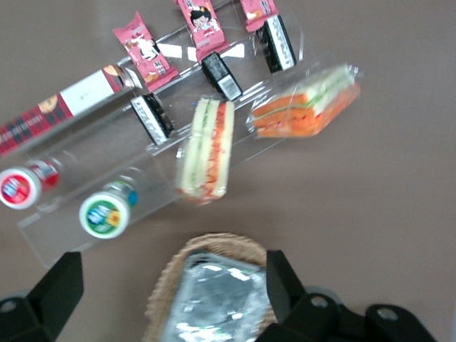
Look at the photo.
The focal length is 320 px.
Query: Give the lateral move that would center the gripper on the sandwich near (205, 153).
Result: right: 1.8cm
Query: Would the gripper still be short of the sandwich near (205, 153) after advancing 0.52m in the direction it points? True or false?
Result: false
